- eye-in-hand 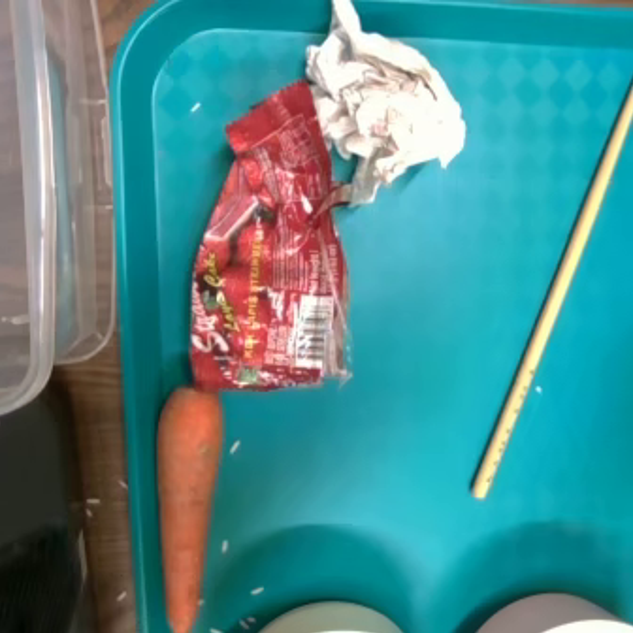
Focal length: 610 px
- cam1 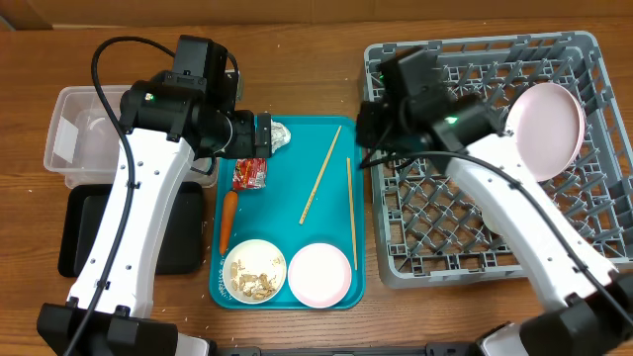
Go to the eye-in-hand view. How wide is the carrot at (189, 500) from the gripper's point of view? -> 23 mm
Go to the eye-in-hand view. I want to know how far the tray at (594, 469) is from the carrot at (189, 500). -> 216 mm
